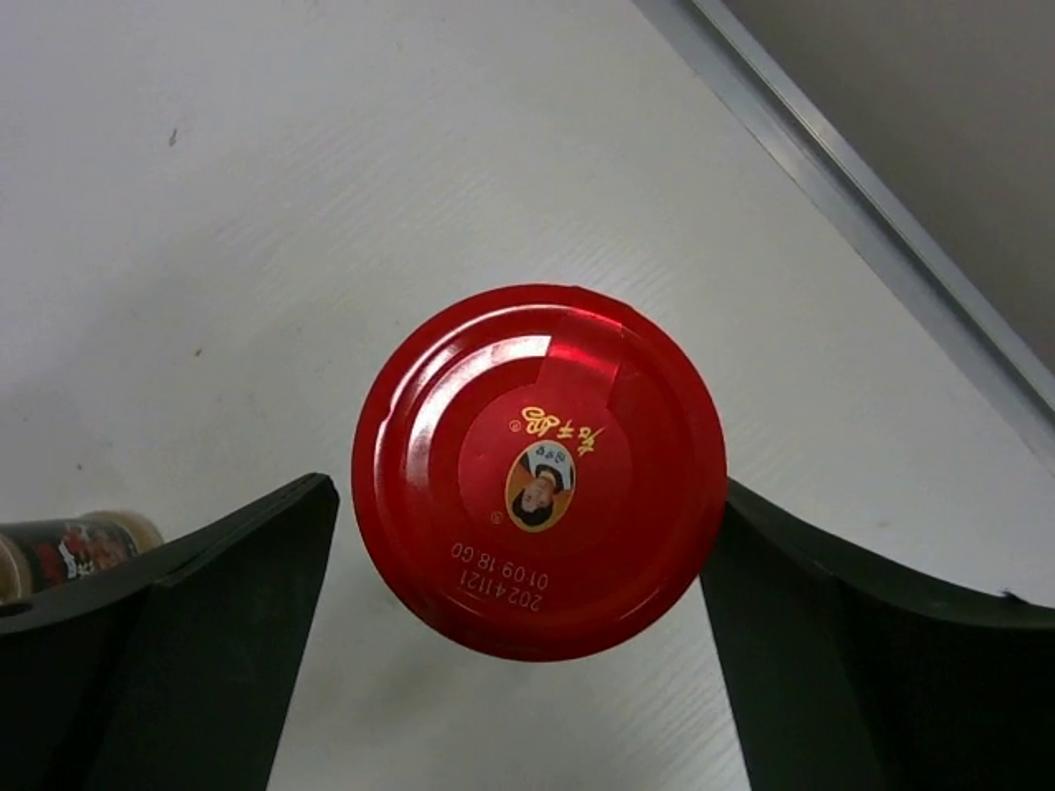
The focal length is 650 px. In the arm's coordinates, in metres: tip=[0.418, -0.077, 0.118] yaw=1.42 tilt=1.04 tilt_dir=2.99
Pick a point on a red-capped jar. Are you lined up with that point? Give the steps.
Red-capped jar: at (539, 449)
Going straight down, the gripper lands at: (508, 485)
Error right in the image ≈ 0.007 m
Error up in the image ≈ 0.004 m
Image right, in the arm's axes = (cos(yaw), sin(yaw)) = (cos(1.42), sin(1.42)) = (0.150, 0.989)
Image up, in the arm's axes = (-sin(yaw), cos(yaw)) = (-0.989, 0.150)
Move = error right × image right + error up × image up = 0.007 × (0.150, 0.989) + 0.004 × (-0.989, 0.150) = (-0.003, 0.008) m
New position = tip + move = (0.418, -0.077) + (-0.003, 0.008) = (0.415, -0.069) m
Length of the move = √((-0.003)² + 0.008²) = 0.009 m
Lined up (within 0.02 m)? 0.009 < 0.02, so yes
